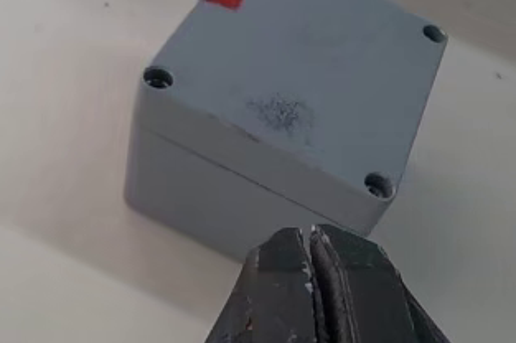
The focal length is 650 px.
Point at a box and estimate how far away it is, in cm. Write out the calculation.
Pixel: (281, 103)
Edges: (156, 57), (403, 171)
Size in the image = √((403 − 156)² + (171 − 57)²) = 272 px
Physical size ≈ 7.3 cm
Depth = focal length × physical size ÷ size in the image = 650 × 7.3 ÷ 272 = 17.4 cm
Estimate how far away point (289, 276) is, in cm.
7.6
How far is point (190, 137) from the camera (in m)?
0.175
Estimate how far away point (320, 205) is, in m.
0.176
